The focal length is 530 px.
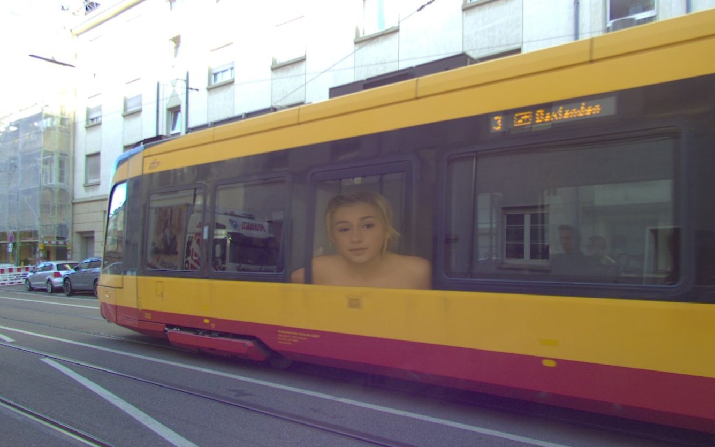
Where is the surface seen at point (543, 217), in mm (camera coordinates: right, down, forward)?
(2305, -68, 6649)

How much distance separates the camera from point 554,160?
6615mm

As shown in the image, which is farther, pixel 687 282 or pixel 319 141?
pixel 319 141

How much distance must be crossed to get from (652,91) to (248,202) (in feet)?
15.3

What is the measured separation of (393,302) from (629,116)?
262 centimetres

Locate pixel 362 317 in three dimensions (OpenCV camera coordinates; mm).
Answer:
(44, 961, 5577)

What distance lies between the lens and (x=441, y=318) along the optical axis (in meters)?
4.97

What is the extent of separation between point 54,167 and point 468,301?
104ft

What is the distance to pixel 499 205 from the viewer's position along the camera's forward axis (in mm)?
4785

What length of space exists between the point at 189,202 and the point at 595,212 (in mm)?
6201

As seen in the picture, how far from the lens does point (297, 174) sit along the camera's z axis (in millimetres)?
6374

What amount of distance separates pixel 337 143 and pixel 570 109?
2.50m

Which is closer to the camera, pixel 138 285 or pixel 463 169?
pixel 463 169

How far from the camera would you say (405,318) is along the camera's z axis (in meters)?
5.23

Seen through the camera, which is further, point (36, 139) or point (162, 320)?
point (36, 139)

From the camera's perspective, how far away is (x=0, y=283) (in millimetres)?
30822

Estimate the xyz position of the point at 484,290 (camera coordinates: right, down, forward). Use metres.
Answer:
(1.12, 0.58, 4.70)

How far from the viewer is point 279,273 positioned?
21.0ft

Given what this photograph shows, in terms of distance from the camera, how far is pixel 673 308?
3.83 meters

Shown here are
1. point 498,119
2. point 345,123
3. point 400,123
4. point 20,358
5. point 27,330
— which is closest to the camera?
point 498,119

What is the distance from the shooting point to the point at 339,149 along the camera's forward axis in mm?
5953

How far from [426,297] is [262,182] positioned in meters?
2.69

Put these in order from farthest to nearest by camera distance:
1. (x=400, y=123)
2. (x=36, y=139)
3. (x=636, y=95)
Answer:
(x=36, y=139)
(x=400, y=123)
(x=636, y=95)
